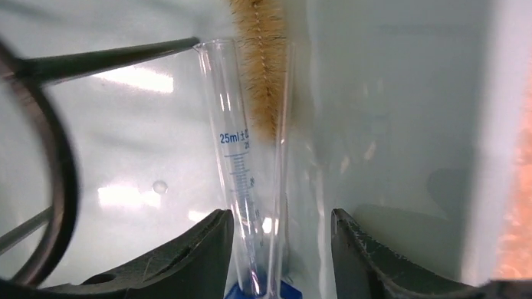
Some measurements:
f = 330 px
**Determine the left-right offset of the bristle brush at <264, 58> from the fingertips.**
0.5 in to the left

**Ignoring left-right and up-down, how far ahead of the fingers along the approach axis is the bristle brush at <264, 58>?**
approx. 3.4 in

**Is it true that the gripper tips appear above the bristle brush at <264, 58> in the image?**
no

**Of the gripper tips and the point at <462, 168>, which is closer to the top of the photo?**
the point at <462, 168>

